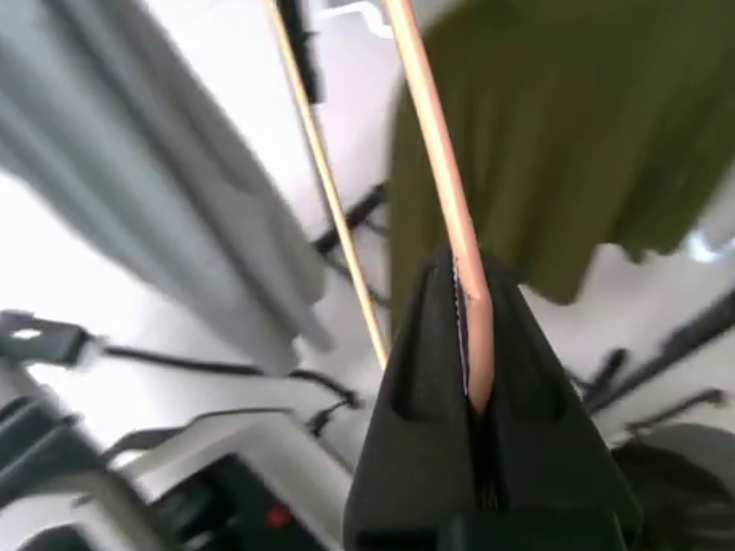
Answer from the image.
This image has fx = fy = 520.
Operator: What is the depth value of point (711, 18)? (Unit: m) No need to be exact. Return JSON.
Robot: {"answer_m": 0.41}
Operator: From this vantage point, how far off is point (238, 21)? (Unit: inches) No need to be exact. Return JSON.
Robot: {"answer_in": 69}
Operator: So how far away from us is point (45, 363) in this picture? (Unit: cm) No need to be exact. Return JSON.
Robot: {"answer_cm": 123}
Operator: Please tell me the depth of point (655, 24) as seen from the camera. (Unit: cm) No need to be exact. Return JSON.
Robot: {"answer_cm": 42}
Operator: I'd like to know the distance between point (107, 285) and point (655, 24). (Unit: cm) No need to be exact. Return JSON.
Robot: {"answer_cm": 129}
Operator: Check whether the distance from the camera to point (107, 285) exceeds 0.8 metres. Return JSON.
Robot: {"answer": true}
